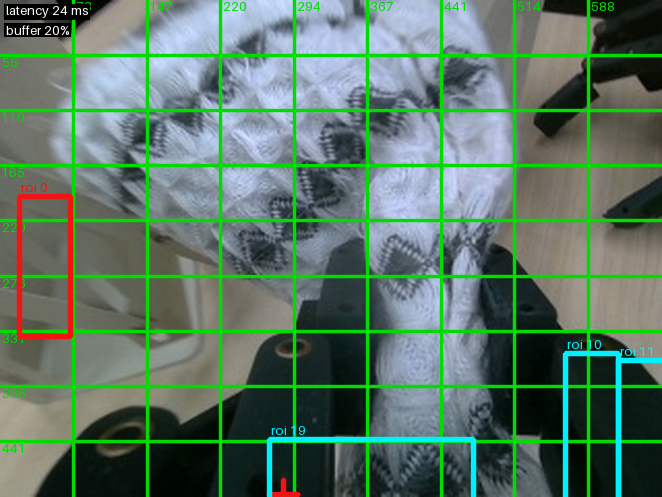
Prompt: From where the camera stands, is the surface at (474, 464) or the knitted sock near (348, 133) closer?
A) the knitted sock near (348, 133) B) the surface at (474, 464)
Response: B

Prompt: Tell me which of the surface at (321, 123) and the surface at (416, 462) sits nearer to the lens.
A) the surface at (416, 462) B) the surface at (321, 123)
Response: A

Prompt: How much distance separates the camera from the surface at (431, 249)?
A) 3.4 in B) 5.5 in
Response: A

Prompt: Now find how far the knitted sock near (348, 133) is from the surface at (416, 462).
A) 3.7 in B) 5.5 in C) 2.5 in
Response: C

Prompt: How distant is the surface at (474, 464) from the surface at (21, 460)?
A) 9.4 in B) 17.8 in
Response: A

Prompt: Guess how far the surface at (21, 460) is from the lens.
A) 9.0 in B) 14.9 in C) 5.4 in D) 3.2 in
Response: A

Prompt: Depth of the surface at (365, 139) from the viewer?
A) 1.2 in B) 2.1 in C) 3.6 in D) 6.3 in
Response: C

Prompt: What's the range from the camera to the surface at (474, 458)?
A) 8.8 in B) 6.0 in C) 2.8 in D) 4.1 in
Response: C

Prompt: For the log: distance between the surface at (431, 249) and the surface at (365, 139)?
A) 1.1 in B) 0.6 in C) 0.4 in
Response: A

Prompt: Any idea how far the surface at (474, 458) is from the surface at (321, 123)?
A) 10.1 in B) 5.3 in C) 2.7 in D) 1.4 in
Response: C

